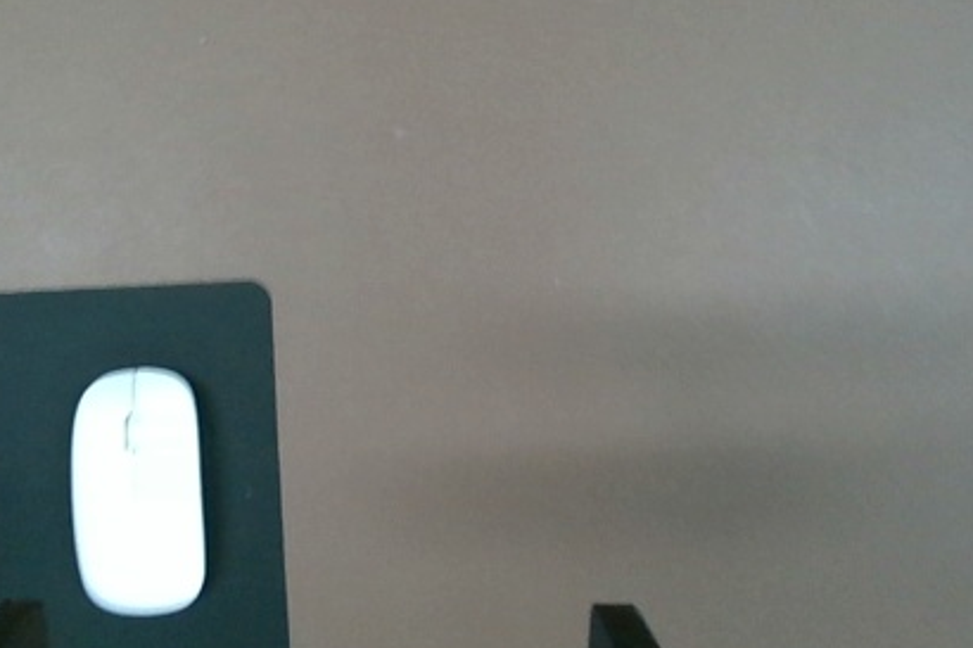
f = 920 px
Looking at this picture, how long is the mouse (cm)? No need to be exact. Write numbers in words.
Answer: twelve centimetres
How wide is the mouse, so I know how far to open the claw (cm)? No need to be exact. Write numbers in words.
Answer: six centimetres
